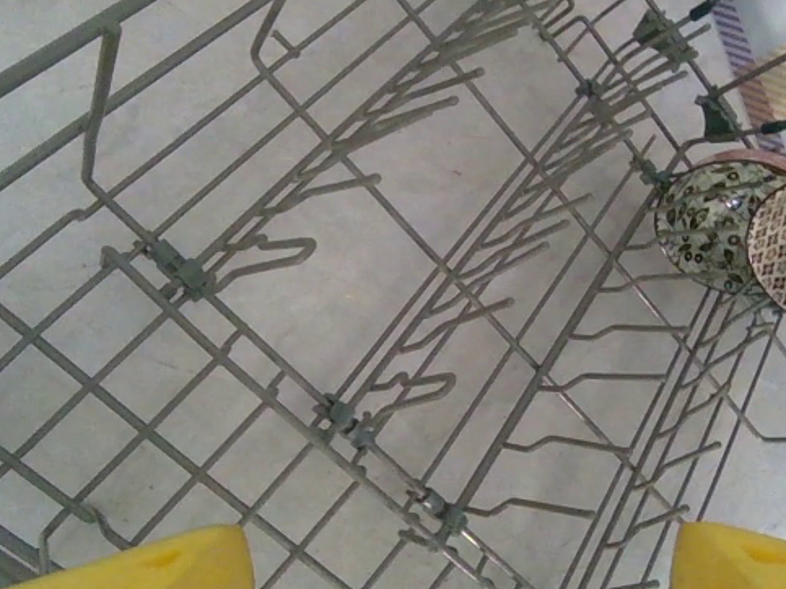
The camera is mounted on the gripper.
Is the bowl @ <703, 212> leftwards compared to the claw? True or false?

false

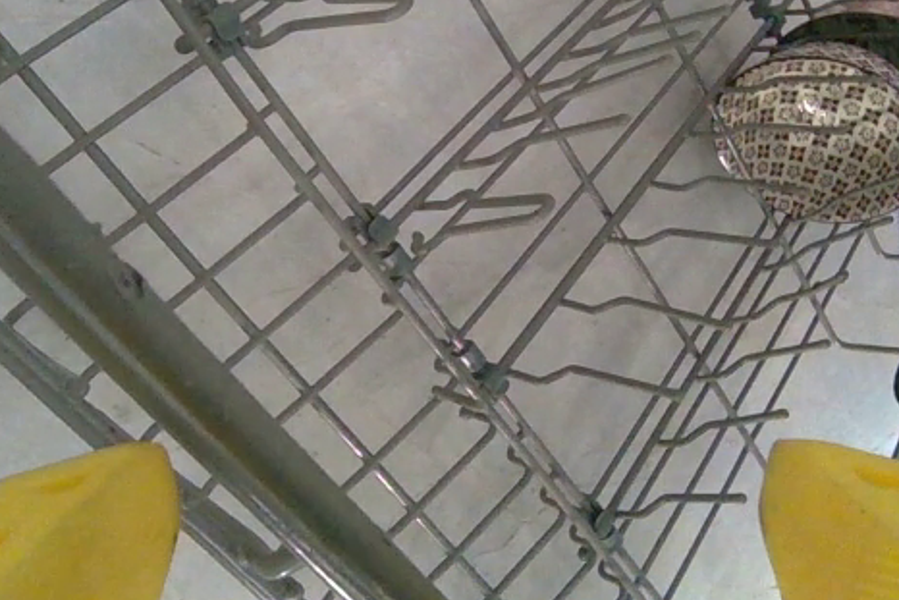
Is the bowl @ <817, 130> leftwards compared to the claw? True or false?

false

